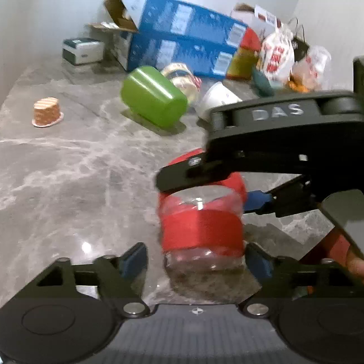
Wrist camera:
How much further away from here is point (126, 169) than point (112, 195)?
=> The distance from the camera to point (126, 169) exceeds that to point (112, 195) by 2.9 cm.
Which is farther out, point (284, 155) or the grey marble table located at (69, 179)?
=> Comparing the grey marble table located at (69, 179) and point (284, 155), the more distant object is the grey marble table located at (69, 179).
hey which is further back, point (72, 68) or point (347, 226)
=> Comparing point (347, 226) and point (72, 68), the more distant object is point (72, 68).
